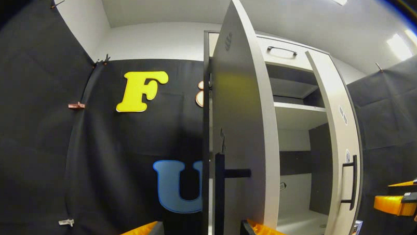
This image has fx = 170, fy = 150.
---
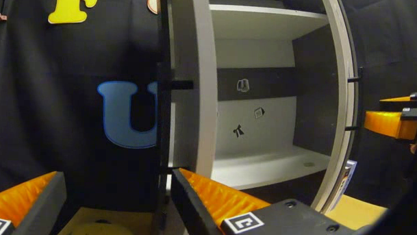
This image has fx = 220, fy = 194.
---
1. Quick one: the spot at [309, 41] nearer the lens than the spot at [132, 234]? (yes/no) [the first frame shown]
no
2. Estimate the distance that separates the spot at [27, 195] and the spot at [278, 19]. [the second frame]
Roughly 2.1ft in a straight line.
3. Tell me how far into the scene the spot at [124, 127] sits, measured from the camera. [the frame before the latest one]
Its depth is about 2.8ft.
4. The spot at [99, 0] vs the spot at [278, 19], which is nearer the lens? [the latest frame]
I'd say the spot at [278, 19].
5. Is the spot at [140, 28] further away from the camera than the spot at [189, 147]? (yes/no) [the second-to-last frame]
yes
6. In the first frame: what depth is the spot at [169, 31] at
Roughly 5.0ft.
